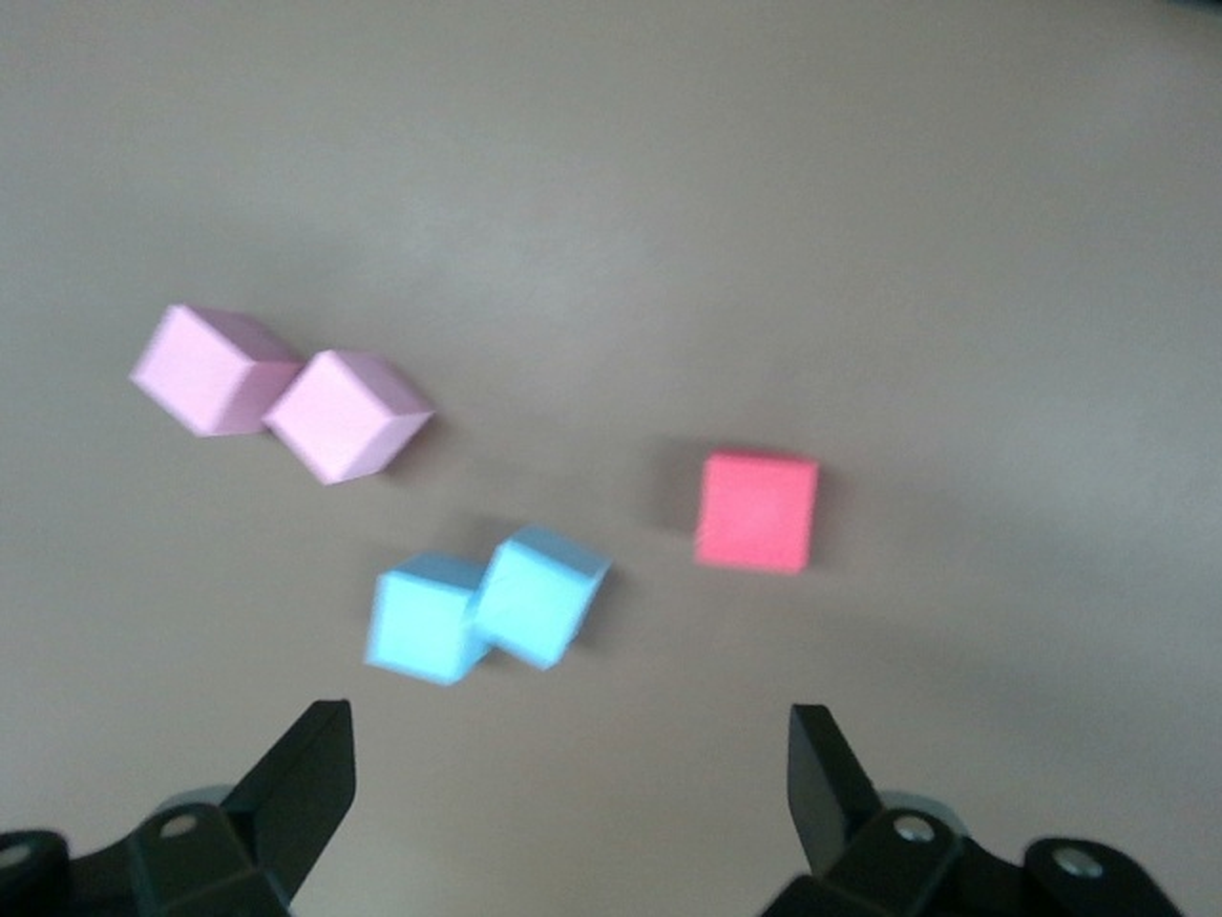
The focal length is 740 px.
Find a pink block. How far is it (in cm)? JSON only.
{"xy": [214, 367], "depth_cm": 46.8}
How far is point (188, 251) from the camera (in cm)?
52.8
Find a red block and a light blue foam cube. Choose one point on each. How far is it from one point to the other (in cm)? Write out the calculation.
Red block: pixel (757, 505), depth ~ 42.2 cm
Light blue foam cube: pixel (541, 581), depth ~ 45.1 cm
Gap in the image plane ~ 13.5 cm
Depth gap = 45.1 - 42.2 = 2.9 cm
Distance = sqrt(gap in the image plane**2 + depth gap**2) = sqrt(13.5**2 + 2.9**2) = 13.8 cm
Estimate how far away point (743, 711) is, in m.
0.50
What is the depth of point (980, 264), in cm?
44.6
